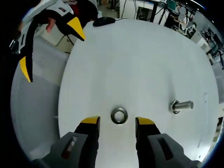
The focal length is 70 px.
The distance from the camera to the washer seen at <119, 116> is 0.142 m.
The camera sees the point at <102, 69> at a depth of 0.176 m.
The estimated distance from the washer seen at <119, 116> to the point at <135, 39> is 0.239 m.
